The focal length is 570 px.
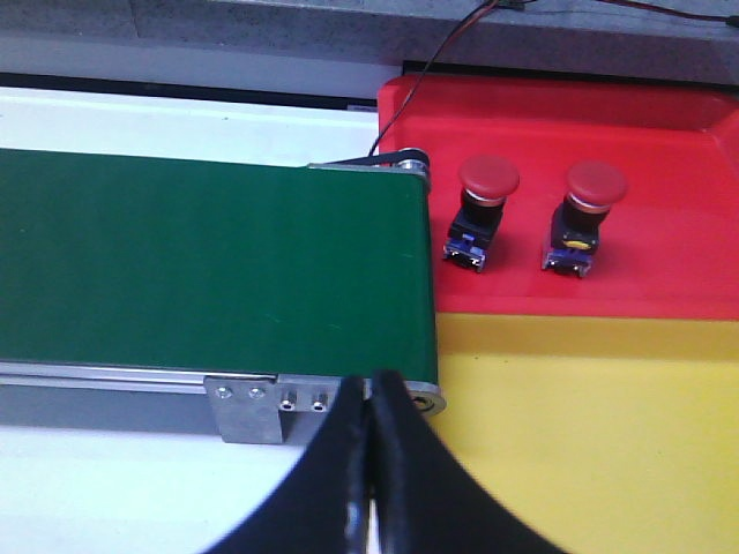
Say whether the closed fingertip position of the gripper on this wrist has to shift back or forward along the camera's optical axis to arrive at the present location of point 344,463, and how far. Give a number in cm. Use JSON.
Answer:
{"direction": "back", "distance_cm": 3.6}

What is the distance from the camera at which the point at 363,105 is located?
0.528 m

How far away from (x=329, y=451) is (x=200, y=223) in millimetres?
263

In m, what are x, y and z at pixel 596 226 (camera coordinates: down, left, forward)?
(-0.024, -0.149, 0.370)

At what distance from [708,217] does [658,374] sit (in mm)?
167

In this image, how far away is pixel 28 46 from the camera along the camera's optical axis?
0.489m

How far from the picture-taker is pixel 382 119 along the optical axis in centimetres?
46.3

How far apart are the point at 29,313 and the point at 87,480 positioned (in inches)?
3.65

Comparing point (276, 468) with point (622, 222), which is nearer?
point (276, 468)

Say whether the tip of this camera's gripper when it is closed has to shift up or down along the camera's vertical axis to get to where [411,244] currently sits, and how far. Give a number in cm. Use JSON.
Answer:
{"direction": "up", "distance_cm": 4.3}

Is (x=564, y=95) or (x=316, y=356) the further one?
(x=564, y=95)

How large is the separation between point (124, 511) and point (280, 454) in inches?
3.21

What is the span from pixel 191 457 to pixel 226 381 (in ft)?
0.237

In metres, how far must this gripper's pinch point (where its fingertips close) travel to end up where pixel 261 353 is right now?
0.166

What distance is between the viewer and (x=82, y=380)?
0.270 meters

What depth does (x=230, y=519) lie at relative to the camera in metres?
0.291

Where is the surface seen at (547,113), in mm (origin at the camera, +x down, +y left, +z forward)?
(-134, -162, 511)

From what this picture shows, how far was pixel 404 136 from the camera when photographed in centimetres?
49.5

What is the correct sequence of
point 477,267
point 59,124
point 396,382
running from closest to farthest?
point 396,382, point 477,267, point 59,124

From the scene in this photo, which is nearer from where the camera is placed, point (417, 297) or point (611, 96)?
point (417, 297)

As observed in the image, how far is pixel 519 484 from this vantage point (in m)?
0.307

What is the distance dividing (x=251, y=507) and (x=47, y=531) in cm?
9.9

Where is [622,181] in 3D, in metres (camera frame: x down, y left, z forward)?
(-0.050, -0.158, 0.353)

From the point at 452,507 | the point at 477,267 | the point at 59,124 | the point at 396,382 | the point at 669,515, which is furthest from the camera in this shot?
the point at 59,124

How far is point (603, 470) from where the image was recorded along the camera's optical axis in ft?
1.030

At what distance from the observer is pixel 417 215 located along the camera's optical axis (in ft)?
1.117

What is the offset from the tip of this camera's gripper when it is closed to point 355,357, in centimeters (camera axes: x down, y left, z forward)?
(1.3, 0.8, 15.9)
